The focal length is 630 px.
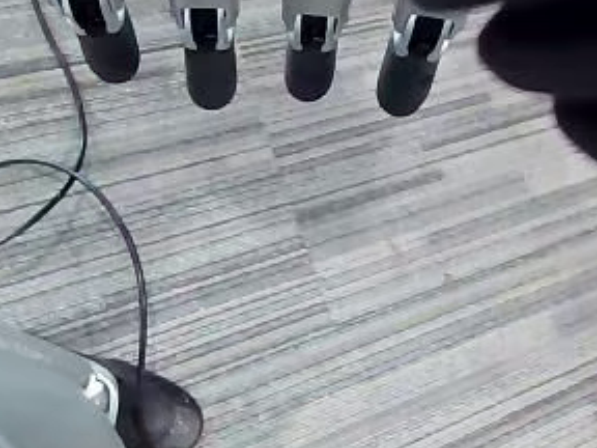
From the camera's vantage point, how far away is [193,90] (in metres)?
0.196

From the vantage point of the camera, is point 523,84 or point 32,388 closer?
point 523,84

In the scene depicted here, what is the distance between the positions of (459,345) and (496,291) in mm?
71

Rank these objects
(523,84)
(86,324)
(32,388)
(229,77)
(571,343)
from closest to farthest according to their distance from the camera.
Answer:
(523,84), (229,77), (32,388), (86,324), (571,343)

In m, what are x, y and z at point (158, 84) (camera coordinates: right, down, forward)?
(-0.131, -0.132, 0.588)

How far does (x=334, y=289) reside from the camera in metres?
0.608

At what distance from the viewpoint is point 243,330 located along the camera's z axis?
1.904 feet

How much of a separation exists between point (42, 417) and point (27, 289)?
1.064ft

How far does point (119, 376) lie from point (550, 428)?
43.1 centimetres

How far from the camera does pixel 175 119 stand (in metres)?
0.588

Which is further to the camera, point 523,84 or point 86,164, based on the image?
point 86,164

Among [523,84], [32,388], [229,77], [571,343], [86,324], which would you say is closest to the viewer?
[523,84]

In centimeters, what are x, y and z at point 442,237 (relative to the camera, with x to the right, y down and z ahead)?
(15.0, 1.4, 64.5)

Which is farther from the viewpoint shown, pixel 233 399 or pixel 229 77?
pixel 233 399

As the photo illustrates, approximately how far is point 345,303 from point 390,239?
0.081 metres

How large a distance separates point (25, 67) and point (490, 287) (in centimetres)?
49.4

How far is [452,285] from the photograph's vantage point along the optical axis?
0.641 meters

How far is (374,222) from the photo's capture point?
62.8 centimetres

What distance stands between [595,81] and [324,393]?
55.1 centimetres

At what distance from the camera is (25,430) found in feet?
0.726

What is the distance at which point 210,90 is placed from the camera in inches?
7.68

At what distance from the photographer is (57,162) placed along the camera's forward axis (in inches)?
21.76

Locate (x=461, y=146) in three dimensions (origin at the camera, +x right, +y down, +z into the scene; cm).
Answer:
(17.6, -8.4, 66.7)
